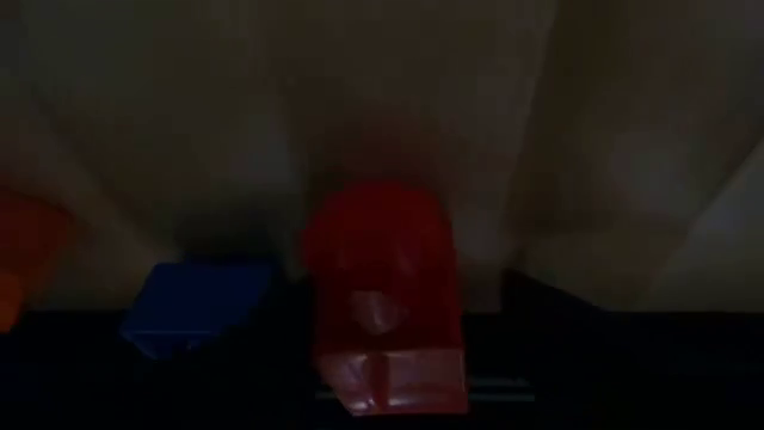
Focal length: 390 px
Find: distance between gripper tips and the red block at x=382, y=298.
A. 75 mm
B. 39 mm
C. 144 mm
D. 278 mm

B

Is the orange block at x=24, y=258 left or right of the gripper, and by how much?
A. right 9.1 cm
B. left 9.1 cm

B

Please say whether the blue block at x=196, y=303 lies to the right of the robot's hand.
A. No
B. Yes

A

